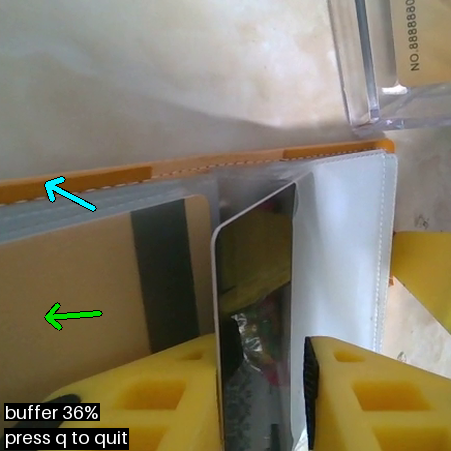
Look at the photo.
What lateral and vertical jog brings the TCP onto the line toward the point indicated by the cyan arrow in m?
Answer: left by 0.043 m, then up by 0.042 m
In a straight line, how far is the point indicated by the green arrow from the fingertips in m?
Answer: 0.048 m
